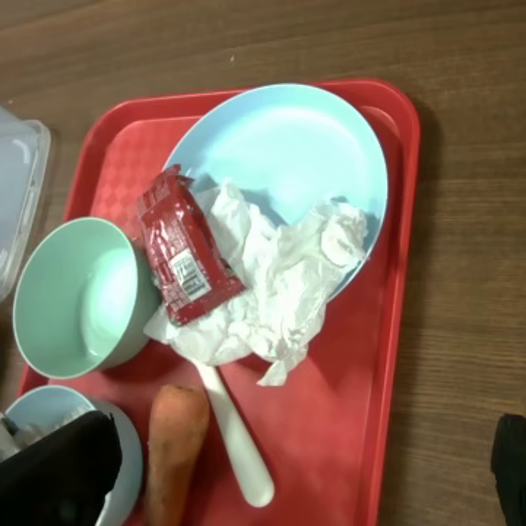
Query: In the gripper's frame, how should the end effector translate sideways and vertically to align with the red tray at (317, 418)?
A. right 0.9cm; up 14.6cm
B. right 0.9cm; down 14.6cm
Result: B. right 0.9cm; down 14.6cm
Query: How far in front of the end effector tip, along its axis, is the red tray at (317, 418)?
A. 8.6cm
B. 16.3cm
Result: B. 16.3cm
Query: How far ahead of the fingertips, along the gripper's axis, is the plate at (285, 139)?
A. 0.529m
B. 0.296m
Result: B. 0.296m
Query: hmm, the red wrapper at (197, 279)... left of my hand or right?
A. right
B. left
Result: B. left
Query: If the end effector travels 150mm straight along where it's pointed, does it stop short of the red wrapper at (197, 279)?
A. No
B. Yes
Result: B. Yes
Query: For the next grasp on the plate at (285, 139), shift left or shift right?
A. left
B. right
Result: A. left
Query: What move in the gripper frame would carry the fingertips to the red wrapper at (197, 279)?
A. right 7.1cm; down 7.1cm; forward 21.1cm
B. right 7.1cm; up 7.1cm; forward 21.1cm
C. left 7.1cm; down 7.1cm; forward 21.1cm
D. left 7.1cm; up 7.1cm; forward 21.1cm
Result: C. left 7.1cm; down 7.1cm; forward 21.1cm
